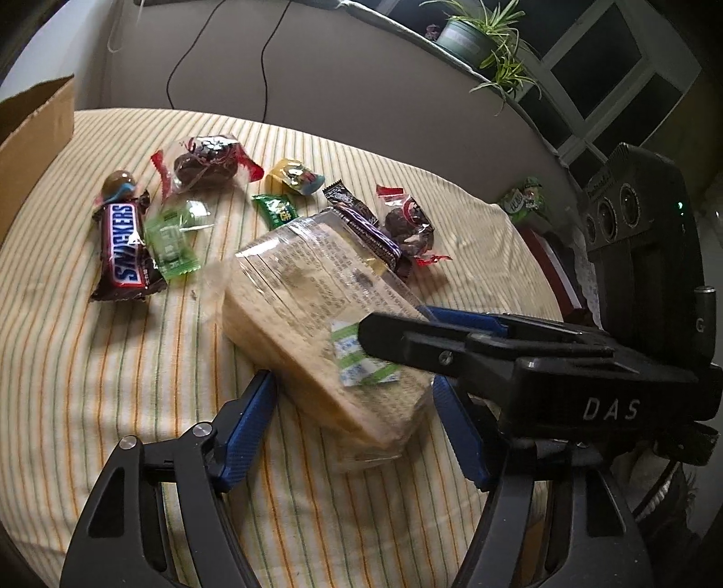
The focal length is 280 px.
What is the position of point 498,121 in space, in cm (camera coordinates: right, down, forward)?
(37.3, -46.9, 55.2)

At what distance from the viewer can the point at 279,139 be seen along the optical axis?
23.9 centimetres

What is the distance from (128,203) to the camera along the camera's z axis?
4.40 inches

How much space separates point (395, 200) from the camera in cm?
21.1

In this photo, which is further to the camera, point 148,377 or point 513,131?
point 513,131

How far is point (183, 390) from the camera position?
102 mm

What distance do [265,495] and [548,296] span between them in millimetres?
403

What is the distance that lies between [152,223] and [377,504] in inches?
7.78

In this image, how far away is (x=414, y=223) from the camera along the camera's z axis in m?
0.206

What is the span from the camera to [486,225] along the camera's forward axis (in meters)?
0.346

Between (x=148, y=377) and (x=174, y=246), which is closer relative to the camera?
(x=148, y=377)

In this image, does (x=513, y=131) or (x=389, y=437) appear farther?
(x=513, y=131)

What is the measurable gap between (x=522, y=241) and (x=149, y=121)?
1.687 ft

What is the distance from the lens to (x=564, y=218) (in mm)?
896

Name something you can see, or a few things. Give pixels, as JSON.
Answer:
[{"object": "potted plant", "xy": [465, 38]}, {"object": "open cardboard box", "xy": [35, 131]}]

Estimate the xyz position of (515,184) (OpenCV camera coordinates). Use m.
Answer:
(0.526, -0.381, 0.755)

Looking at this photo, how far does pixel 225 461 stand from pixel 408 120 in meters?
0.690

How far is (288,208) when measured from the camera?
0.184 m
